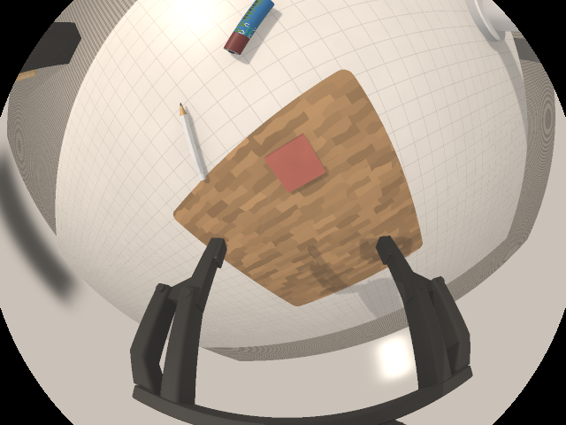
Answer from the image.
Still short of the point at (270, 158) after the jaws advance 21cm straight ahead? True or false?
false
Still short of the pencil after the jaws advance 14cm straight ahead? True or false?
false
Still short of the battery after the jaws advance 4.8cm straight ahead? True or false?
true
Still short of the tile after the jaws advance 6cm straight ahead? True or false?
true
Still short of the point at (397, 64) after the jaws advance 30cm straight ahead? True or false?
false
